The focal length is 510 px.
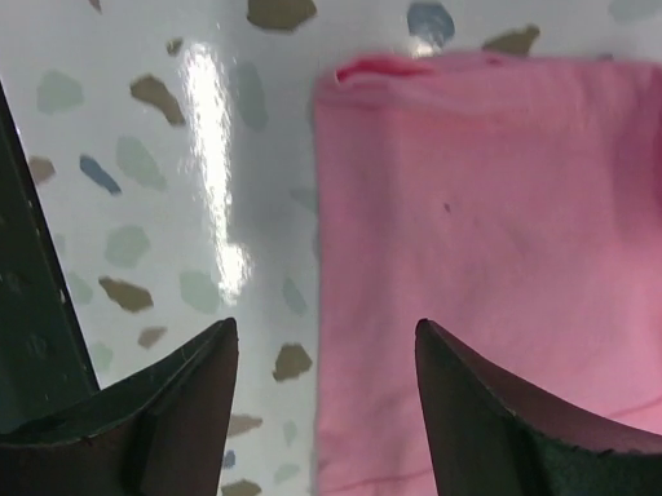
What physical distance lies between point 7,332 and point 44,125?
0.083 meters

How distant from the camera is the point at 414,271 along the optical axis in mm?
190

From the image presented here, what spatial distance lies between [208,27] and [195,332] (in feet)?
0.359

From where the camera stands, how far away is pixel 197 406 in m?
0.103

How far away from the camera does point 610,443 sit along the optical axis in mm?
61

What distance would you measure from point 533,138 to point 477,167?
2.0cm

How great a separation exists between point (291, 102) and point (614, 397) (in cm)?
18.2

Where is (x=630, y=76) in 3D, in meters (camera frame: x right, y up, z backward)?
(0.096, 0.055, -0.165)

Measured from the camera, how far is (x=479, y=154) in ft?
0.568

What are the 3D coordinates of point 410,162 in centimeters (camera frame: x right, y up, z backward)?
(2.7, 2.9, -17.4)

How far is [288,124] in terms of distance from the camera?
0.168 meters

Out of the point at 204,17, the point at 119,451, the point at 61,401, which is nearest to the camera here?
the point at 119,451

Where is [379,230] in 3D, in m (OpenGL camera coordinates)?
(0.017, 0.006, -0.183)

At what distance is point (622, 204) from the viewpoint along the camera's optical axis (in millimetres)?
181

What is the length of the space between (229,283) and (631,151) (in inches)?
5.84

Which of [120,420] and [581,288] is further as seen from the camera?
[581,288]

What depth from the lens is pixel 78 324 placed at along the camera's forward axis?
19.5 centimetres

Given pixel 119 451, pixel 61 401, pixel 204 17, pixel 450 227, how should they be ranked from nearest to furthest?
pixel 119 451
pixel 204 17
pixel 450 227
pixel 61 401

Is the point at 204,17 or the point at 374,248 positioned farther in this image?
the point at 374,248

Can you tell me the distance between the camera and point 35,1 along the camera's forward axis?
15.2 centimetres

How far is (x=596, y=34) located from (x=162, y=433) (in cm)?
16.7

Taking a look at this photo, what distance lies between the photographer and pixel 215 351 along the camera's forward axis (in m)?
0.119

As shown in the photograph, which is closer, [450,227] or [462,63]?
[462,63]
